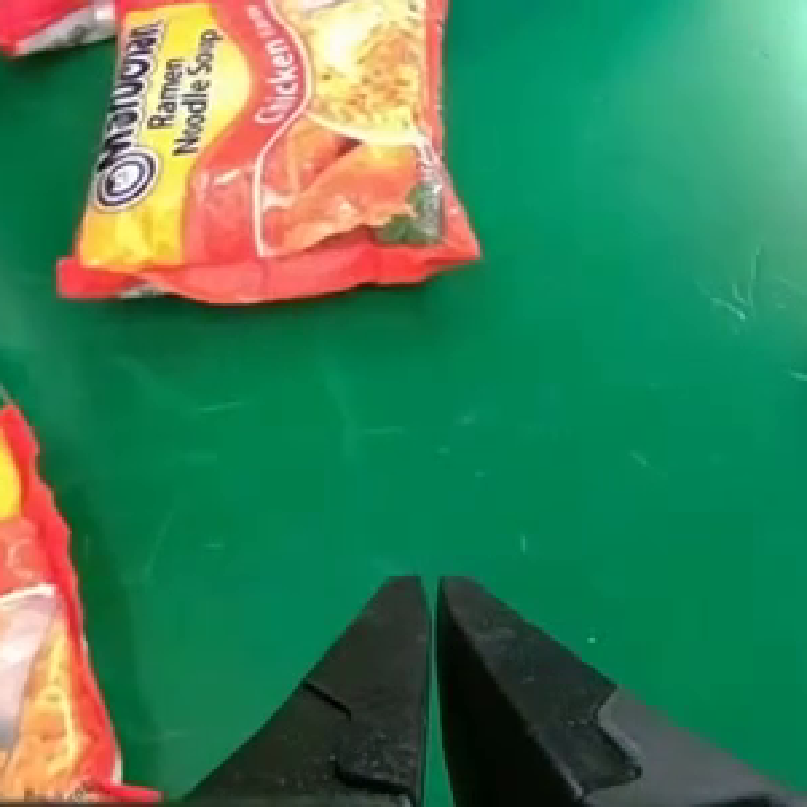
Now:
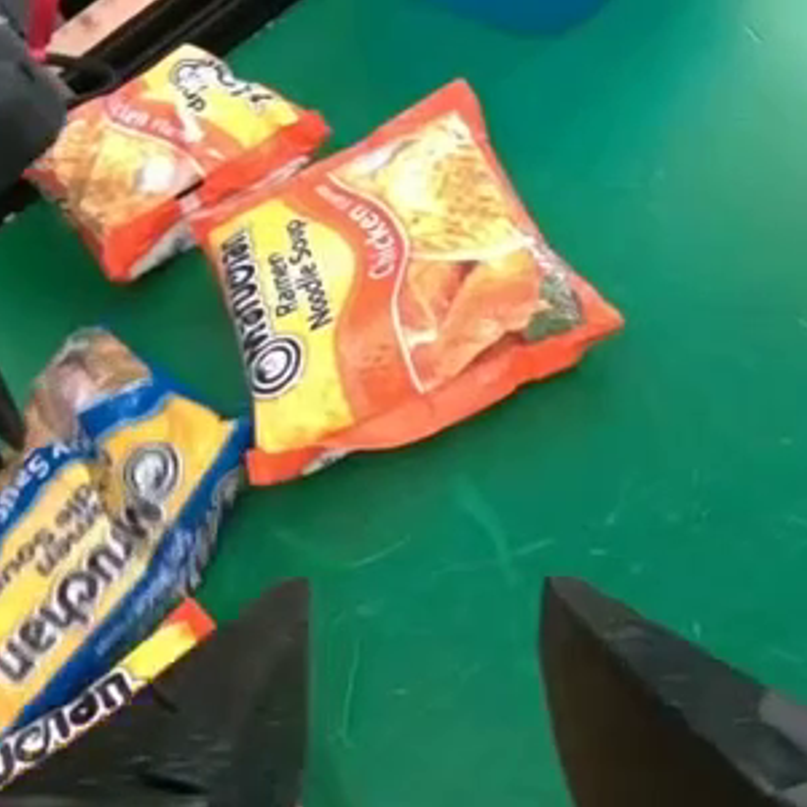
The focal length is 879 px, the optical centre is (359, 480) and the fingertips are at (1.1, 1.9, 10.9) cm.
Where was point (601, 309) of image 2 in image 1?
[462, 236]
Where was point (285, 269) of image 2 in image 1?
[179, 78]
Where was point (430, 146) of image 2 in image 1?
[381, 6]
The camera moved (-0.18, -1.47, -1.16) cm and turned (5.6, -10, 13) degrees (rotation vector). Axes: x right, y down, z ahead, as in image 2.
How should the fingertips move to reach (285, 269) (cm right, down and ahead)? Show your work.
Match in image 1: (179, 78)
Lens distortion: small
With the camera's turn undone = (179, 78) rotated by (-5.6, 10, -13) degrees = (267, 217)
Disparity in y = 217 - 269 = -52 px
Pixels from centre = 217 - 480 = -263 px
Depth = (focal length * move down - pixels from centre * move ahead) / disparity = (879 * (-1.47) - (-263) * (-1.16)) / (-52) = (-1292.13 - 305.08) / (-52) = -1597.21 / (-52) = 30.7 cm
Right of the camera = (x - centre x) * depth / focal length = (285 - 359) * 30.7 / 879 = -2.6 cm
Down from the camera = (y - centre y) * depth / focal length = (269 - 480) * 30.7 / 879 = -7.4 cm
Offset = (right, down, depth) - fingertips = (-2.6, -7.4, 30.7) - (1.1, 1.9, 10.9) = (-3.7, -9.3, 19.8) cm
Would closing now pinch that exact spot? no
